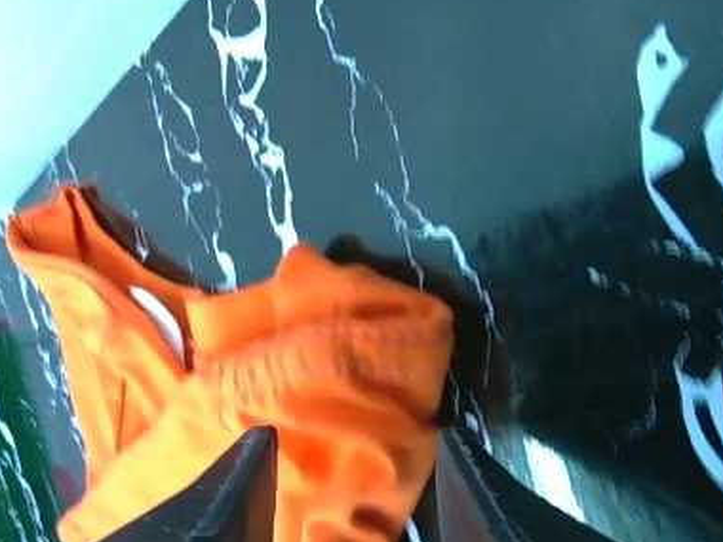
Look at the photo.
The camera sees the spot at (318, 154) at a depth of 7.3 inches.
A string stretched from the spot at (143, 8) to the spot at (381, 383) would measure 5.1 inches.
Between the spot at (143, 8) and the spot at (381, 383), the object deeper in the scene is the spot at (143, 8).
The distance from the spot at (402, 301) to the spot at (318, 154) is 1.9 inches.
